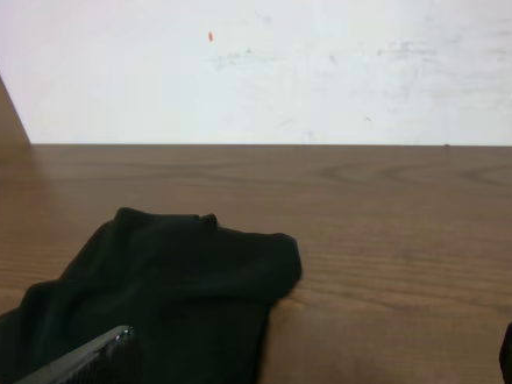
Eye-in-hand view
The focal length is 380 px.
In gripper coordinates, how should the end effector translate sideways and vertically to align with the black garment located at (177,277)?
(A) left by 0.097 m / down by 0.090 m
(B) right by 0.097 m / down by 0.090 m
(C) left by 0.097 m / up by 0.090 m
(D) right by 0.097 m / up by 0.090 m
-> (A) left by 0.097 m / down by 0.090 m
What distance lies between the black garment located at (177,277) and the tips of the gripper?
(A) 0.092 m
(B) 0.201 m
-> (B) 0.201 m
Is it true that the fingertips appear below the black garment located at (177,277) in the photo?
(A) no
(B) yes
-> (B) yes
